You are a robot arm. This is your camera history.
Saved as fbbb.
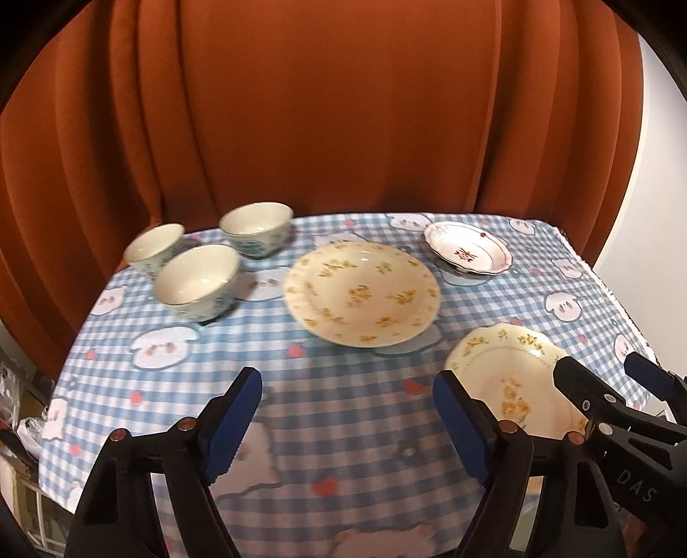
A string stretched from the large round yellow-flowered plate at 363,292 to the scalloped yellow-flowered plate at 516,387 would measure 0.244 metres.
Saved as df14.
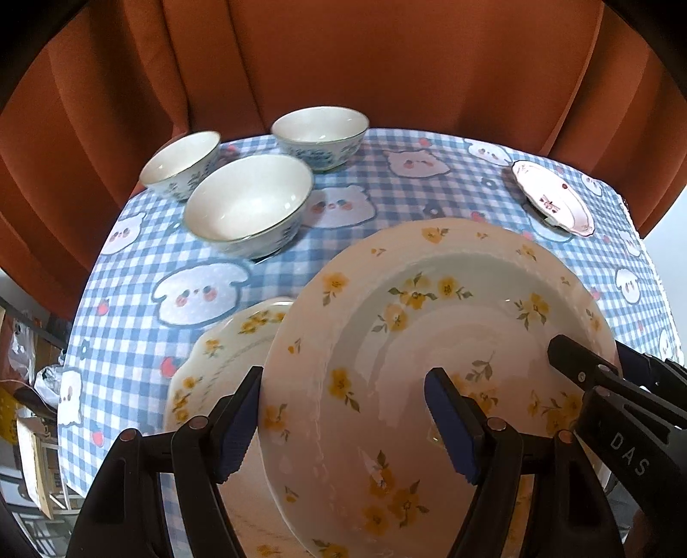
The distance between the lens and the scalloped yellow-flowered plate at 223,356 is 0.192 metres.
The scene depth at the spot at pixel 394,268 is 0.129 metres.
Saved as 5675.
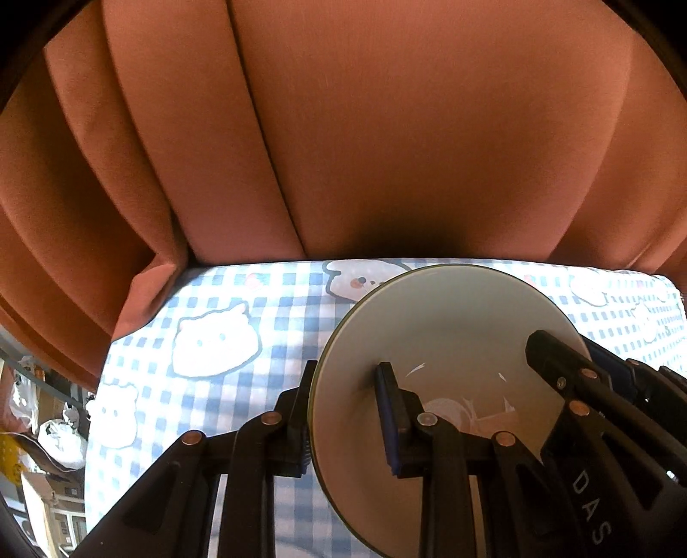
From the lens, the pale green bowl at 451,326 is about 0.125 metres away.
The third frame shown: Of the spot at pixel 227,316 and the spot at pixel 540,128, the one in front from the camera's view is the spot at pixel 540,128.
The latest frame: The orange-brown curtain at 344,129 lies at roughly 0.171 metres from the camera.
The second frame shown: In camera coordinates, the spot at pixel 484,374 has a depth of 0.130 metres.
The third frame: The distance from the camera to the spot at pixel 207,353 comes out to 0.236 metres.
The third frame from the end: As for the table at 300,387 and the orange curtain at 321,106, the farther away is the orange curtain.
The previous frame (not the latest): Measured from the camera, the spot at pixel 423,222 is 0.144 metres away.
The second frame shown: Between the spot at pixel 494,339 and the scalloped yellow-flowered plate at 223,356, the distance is 0.194 metres.
